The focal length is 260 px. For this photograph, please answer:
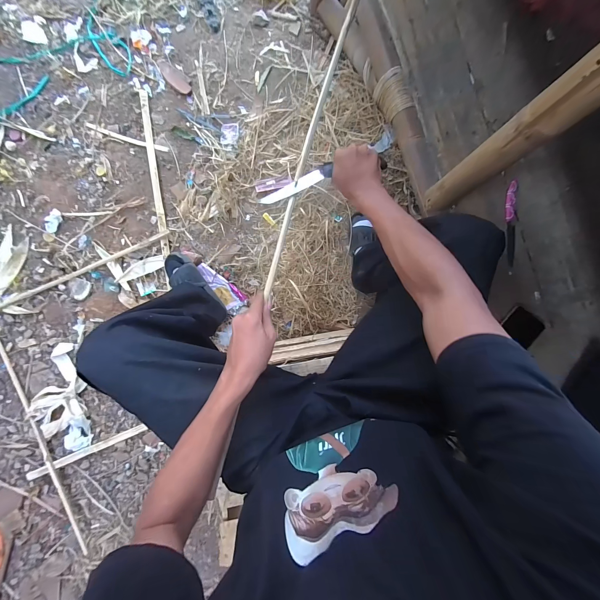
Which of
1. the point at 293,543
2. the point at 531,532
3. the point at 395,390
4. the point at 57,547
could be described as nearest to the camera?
the point at 531,532

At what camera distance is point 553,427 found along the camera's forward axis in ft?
0.578

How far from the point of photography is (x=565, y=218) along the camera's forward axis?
602 millimetres

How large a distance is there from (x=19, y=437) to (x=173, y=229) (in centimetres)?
86.1

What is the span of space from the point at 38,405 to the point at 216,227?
818mm

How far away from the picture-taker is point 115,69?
0.891m

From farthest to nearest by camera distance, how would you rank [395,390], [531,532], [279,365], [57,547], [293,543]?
[57,547], [279,365], [395,390], [293,543], [531,532]

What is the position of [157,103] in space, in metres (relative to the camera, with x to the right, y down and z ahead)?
(-0.491, -0.675, 0.898)

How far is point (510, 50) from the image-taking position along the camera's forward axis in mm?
606

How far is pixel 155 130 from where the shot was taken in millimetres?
884

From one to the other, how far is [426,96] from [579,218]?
0.447m

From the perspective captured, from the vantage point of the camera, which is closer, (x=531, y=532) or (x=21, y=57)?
(x=531, y=532)

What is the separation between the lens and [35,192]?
880 mm

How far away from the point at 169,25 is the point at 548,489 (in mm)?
1409

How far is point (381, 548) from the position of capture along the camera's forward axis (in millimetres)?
177

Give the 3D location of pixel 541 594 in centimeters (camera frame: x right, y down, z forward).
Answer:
(11.8, 14.4, 12.8)

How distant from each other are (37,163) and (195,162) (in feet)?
1.735

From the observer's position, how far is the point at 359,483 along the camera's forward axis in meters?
0.296

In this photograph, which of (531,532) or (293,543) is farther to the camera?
(293,543)

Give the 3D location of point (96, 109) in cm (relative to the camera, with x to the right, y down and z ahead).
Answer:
(-69.5, -64.9, 89.1)

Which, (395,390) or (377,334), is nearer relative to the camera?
(395,390)

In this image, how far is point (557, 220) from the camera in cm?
60.2

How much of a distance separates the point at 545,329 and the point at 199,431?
2.394 ft
